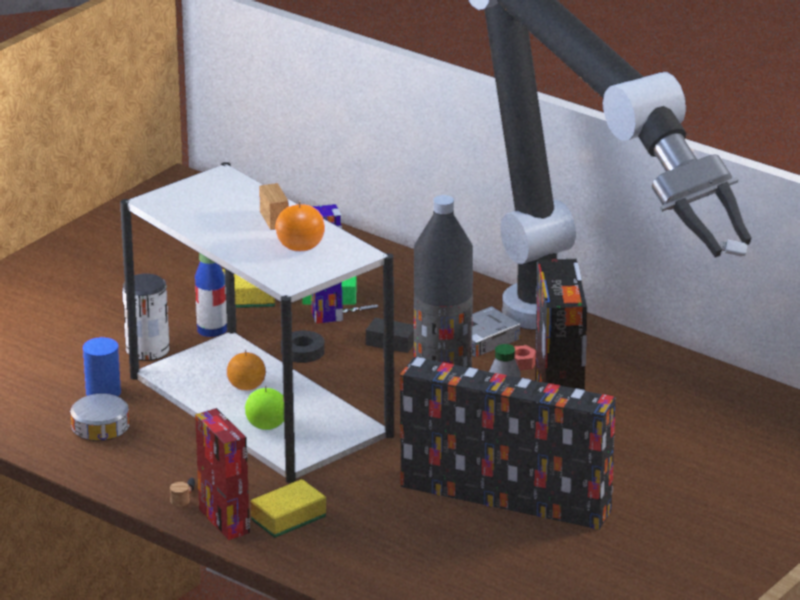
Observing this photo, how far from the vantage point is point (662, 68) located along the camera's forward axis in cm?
769.8

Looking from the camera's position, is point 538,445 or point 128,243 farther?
point 128,243

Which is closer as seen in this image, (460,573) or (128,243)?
(460,573)

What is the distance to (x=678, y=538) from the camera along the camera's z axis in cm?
426.7

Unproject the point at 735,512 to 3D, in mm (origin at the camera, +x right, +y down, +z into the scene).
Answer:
(476, 302, 4323)

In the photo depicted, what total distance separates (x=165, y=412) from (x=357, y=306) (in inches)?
16.82

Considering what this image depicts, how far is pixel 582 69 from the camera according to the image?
4.454 m

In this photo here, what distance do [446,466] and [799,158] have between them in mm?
3107

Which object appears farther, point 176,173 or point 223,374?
point 176,173

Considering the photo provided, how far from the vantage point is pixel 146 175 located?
5225 millimetres

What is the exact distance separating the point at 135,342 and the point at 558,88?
3.143m

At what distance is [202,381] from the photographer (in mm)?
4623

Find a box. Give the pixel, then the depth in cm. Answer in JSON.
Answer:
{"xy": [560, 324], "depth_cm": 442.0}

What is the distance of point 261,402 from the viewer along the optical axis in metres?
4.467

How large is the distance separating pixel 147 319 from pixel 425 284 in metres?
0.449

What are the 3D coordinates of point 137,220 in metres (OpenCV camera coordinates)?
(-0.439, -0.133, 5.099)

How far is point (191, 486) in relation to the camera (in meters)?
4.373

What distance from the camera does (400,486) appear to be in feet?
14.389
